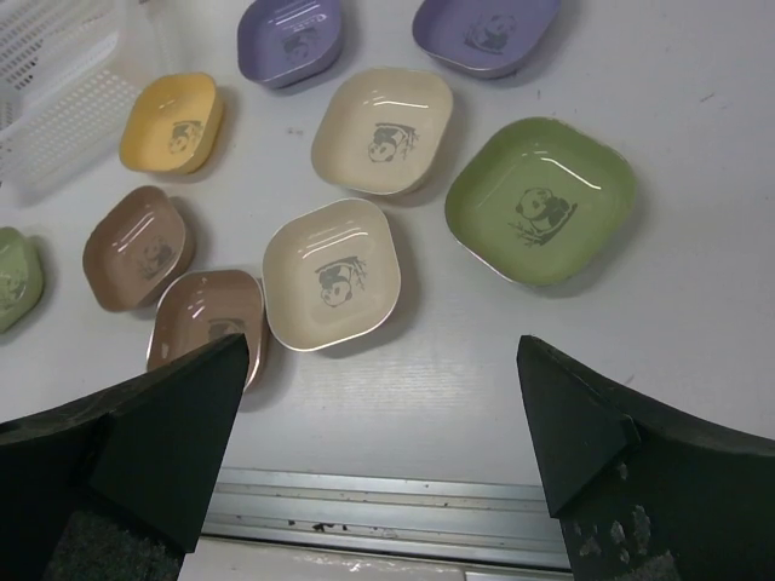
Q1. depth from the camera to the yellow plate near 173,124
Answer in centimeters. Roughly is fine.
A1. 65 cm

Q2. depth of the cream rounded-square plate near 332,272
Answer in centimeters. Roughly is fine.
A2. 50 cm

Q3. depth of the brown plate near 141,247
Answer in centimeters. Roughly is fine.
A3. 60 cm

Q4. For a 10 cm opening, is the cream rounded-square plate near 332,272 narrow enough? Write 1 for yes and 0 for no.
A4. 0

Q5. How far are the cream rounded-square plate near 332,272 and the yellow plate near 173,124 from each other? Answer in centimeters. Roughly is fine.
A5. 35 cm

